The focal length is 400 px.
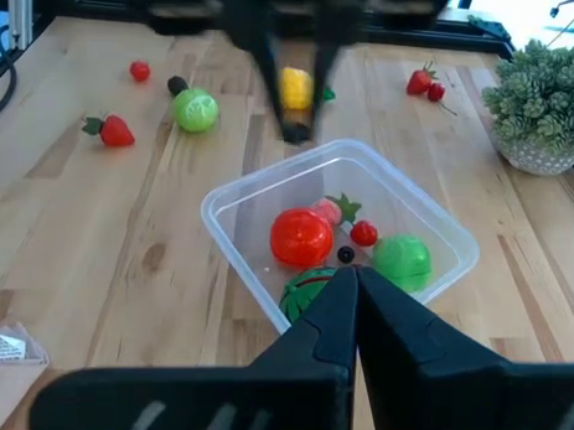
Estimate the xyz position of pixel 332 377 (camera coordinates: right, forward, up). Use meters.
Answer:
(0.004, 0.035, -0.014)

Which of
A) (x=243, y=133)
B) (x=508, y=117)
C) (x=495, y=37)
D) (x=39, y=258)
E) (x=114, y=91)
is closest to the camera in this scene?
(x=39, y=258)

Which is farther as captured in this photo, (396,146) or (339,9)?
(396,146)

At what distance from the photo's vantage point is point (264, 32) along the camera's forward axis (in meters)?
0.231

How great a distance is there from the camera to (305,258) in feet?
1.083

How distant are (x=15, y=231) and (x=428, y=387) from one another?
420 mm

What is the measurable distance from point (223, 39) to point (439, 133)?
0.369m

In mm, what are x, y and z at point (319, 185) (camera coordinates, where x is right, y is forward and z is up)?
(36, 435, 33)

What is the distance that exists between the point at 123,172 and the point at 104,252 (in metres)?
0.102

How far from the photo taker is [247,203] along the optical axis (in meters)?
0.414

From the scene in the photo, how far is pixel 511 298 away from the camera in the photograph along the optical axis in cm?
35.6

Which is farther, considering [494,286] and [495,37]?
[495,37]

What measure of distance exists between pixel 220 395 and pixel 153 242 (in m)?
0.362

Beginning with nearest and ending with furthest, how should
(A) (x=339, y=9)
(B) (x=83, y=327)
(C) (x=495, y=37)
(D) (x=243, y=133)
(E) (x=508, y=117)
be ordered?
1. (A) (x=339, y=9)
2. (B) (x=83, y=327)
3. (E) (x=508, y=117)
4. (D) (x=243, y=133)
5. (C) (x=495, y=37)

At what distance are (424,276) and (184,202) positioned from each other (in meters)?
0.244

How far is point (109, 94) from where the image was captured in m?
0.526

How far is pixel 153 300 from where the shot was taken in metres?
0.340

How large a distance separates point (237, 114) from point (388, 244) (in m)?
0.289

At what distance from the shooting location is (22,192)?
40.9cm

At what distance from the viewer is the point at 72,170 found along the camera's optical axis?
433 mm

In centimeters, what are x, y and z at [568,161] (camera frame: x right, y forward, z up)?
(32.2, 42.9, 6.1)

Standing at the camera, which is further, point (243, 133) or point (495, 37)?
point (495, 37)

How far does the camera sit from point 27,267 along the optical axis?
1.165 ft
